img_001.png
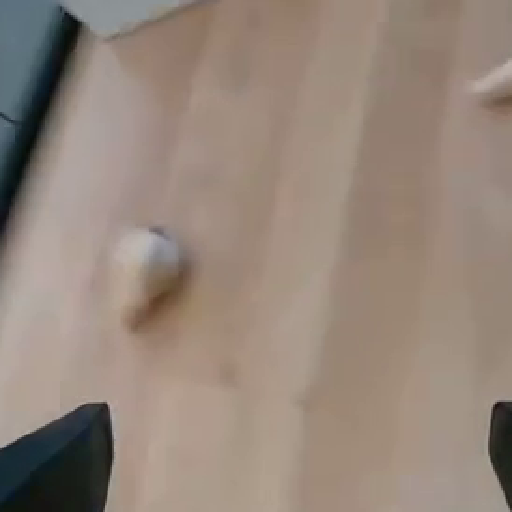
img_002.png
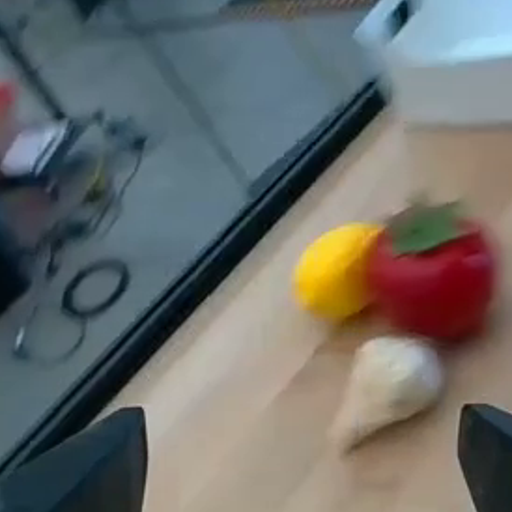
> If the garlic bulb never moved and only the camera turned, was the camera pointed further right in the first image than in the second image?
yes
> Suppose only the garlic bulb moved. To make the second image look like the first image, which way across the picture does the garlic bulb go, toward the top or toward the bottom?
toward the top
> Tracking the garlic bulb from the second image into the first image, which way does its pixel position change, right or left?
left
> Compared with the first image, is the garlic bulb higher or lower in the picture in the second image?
lower
